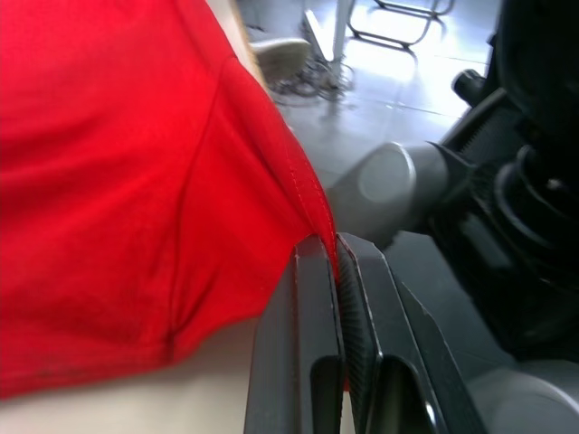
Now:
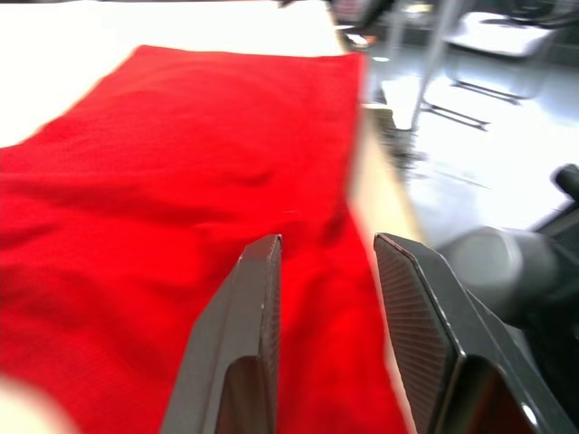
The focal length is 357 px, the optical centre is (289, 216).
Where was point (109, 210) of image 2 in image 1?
out of view
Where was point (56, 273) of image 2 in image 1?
out of view
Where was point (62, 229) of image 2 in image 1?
out of view
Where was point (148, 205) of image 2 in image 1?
out of view
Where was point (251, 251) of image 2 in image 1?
on the gripper
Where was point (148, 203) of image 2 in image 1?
out of view
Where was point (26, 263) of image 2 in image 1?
out of view
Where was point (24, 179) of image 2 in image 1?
out of view
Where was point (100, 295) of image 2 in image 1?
out of view
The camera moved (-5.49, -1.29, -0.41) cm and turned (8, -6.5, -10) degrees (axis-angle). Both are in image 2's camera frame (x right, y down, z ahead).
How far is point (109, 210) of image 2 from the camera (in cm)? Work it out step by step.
Match in image 1: out of view, so can't triangulate
Depth ≈ 21.4 cm
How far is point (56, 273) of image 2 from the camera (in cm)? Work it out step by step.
Match in image 1: out of view, so can't triangulate
Depth ≈ 17.8 cm
